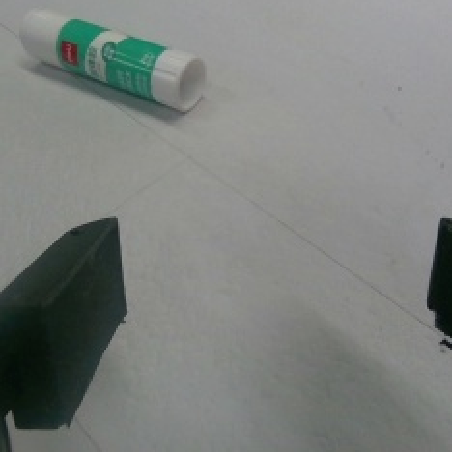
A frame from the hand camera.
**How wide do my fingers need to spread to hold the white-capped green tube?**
0.024 meters.

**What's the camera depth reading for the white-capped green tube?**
0.185 meters.

